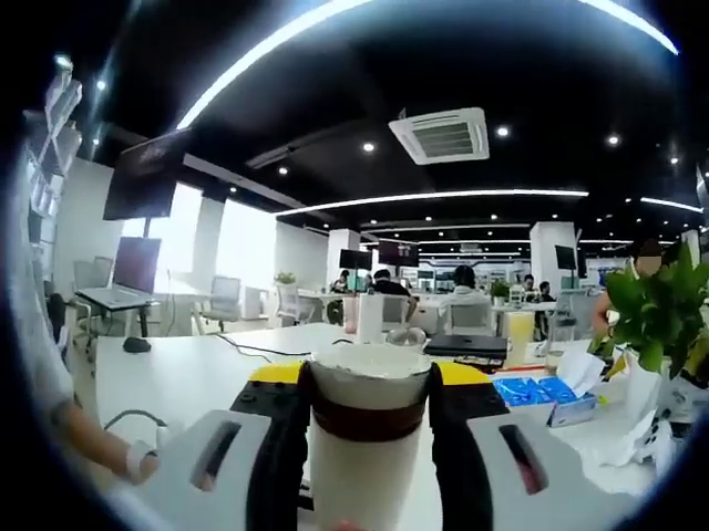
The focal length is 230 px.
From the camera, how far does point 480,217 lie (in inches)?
209.28

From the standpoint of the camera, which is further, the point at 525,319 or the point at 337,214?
the point at 337,214

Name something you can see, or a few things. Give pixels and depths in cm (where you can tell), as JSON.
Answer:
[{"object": "blue pack", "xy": [543, 398], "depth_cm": 27.0}, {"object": "potted plant", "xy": [659, 310]}, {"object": "brown band", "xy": [369, 423]}, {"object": "laptop", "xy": [465, 345], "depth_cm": 77.6}, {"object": "cup lid", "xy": [371, 371]}]

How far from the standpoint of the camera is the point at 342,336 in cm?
101.8

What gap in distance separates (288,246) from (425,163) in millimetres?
4144

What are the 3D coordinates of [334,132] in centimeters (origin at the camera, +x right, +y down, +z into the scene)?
(-45.1, -172.7, 284.0)

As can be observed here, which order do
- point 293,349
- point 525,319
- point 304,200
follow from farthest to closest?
point 304,200 > point 293,349 > point 525,319

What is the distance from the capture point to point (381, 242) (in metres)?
3.328

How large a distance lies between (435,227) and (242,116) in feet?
15.522

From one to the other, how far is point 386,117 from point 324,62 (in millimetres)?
1078

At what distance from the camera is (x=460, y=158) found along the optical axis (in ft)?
8.649

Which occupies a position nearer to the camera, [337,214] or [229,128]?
[229,128]

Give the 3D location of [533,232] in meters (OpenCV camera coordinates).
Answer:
(4.245, -0.656, 4.854)

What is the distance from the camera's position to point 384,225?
19.876 feet

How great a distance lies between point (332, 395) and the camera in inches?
3.36

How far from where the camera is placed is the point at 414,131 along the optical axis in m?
2.227

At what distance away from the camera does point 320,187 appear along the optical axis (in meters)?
4.639

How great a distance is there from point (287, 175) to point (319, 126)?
65.90 inches
